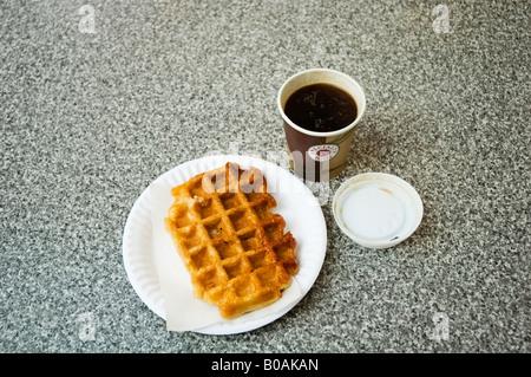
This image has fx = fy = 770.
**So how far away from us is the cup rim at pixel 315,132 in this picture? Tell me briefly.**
Looking through the camera, the cup rim at pixel 315,132 is about 663 mm away.

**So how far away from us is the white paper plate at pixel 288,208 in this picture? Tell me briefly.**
Looking through the camera, the white paper plate at pixel 288,208 is about 715 mm away.

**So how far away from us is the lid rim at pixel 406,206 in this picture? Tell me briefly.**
Looking through the camera, the lid rim at pixel 406,206 is about 714 mm away.

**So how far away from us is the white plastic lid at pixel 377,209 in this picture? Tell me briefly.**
Looking through the camera, the white plastic lid at pixel 377,209 is about 711 mm away.

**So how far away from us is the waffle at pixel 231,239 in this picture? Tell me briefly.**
Looking through the camera, the waffle at pixel 231,239 is about 685 mm away.

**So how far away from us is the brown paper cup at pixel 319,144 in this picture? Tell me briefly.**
Looking through the camera, the brown paper cup at pixel 319,144 is about 680 mm away.

